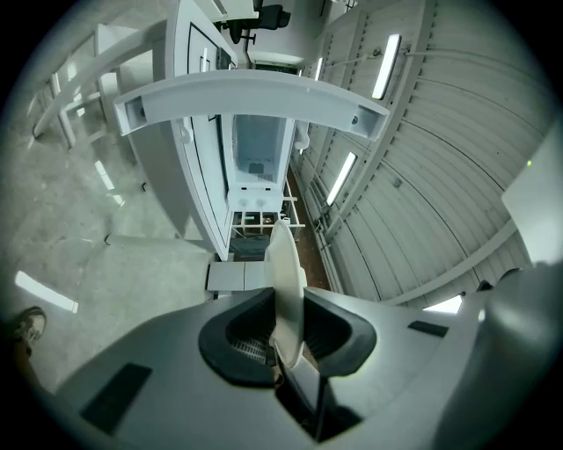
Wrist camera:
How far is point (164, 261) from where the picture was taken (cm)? 98.4
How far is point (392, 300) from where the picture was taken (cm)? 142.6
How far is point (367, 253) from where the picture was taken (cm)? 219.2
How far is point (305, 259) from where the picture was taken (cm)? 312.2
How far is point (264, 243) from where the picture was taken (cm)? 261.1
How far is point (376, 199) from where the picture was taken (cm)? 197.3
